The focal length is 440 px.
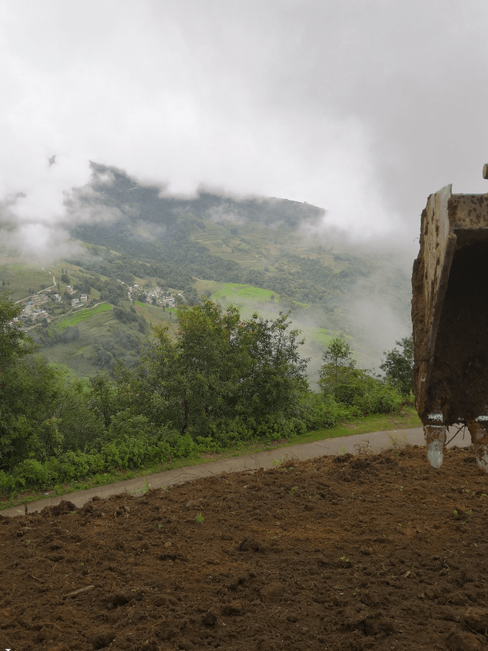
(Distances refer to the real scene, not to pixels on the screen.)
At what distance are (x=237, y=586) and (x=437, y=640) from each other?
4.58ft

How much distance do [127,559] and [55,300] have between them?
6894 cm

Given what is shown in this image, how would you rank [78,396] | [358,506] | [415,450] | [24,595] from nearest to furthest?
[24,595]
[358,506]
[415,450]
[78,396]

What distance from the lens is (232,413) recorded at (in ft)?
35.7

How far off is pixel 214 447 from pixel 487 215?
855 centimetres

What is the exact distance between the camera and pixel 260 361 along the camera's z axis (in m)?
11.5

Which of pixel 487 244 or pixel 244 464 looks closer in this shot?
pixel 487 244

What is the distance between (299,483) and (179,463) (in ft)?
12.8

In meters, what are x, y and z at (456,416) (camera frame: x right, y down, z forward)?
(1.19, 0.51, 2.55)

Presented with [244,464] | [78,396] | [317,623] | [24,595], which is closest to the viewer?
[317,623]

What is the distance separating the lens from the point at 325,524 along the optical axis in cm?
453

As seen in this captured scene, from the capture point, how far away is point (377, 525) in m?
4.33

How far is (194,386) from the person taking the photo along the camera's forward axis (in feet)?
34.2

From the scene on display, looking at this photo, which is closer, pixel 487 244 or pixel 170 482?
pixel 487 244

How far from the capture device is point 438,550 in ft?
12.0

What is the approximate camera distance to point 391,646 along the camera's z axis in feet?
8.24

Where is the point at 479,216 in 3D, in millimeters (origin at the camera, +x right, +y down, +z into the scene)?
(1071, -498, 2056)

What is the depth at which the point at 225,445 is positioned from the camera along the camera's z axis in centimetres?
1002

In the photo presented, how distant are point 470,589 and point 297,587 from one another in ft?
3.73

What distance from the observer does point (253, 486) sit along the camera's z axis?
5.95 meters

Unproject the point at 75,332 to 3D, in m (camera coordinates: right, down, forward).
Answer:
(-21.06, 0.88, 53.94)

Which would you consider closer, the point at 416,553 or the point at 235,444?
the point at 416,553

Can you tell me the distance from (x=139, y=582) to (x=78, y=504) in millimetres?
4224
